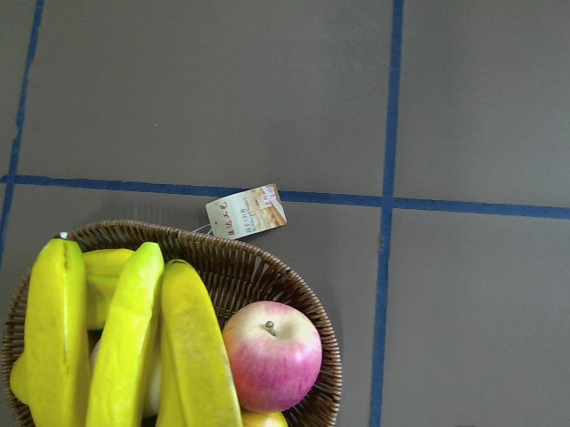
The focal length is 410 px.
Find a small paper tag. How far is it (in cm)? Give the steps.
Pixel: (248, 213)
Edge pixels: (210, 223), (280, 202)
Apparent size = sqrt((280 - 210)^2 + (223 - 202)^2) = 73 px
Real size ≈ 7.1 cm
Depth = focal length * real size / apparent size = 410 * 7.1 / 73 = 39.9 cm
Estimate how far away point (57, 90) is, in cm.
45.4
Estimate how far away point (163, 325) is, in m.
0.308
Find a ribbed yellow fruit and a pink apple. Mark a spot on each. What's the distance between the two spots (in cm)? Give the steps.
Ribbed yellow fruit: pixel (191, 326), depth ≈ 29.5 cm
Pink apple: pixel (273, 347), depth ≈ 30.5 cm
Offset across the image ≈ 6.2 cm
Depth offset = 30.5 - 29.5 = 1.0 cm
Straight-line distance = sqrt(offset across the image^2 + depth offset^2) = sqrt(6.2^2 + 1.0^2) = 6.3 cm
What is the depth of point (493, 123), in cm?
38.3
